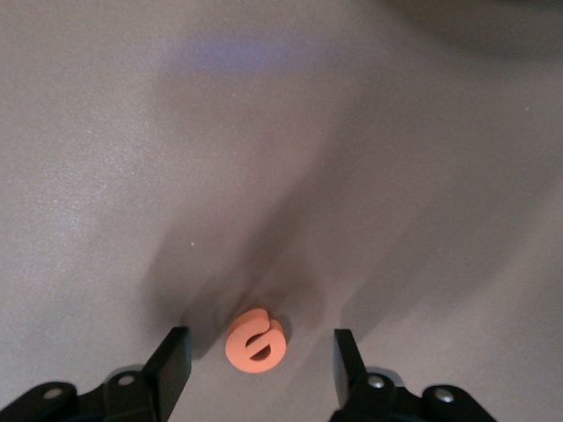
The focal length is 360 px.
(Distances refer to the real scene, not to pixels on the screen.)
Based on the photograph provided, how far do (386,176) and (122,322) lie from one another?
0.12m

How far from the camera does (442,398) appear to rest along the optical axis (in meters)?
0.10

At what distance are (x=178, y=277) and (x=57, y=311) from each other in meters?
0.05

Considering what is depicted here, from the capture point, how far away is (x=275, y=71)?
13.0 centimetres

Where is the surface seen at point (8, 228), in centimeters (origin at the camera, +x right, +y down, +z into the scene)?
(-10.3, 0.7, 13.6)

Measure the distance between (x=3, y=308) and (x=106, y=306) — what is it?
0.129ft

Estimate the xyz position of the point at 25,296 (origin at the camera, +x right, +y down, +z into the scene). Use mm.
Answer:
(-102, 34, 143)

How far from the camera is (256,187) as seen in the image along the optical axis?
0.14 metres

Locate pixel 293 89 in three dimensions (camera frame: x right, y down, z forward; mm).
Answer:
(4, -45, 132)

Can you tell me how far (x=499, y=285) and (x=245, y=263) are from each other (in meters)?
0.12

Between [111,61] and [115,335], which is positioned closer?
[111,61]

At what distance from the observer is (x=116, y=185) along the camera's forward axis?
13.5cm

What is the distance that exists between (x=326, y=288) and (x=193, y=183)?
0.07 metres

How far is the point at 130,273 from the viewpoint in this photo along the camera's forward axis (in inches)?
5.68

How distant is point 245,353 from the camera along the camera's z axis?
151 mm

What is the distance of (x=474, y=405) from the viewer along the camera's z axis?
0.322 ft

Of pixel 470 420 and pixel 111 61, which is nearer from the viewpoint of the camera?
pixel 470 420

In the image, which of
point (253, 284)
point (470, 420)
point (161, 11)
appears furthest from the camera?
point (253, 284)

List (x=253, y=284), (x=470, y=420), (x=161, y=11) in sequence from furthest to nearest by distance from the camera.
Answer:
(x=253, y=284) → (x=161, y=11) → (x=470, y=420)

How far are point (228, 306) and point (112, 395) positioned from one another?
56mm

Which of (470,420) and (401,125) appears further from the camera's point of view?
(401,125)

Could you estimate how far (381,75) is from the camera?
0.13 meters

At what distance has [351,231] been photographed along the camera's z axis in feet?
0.49
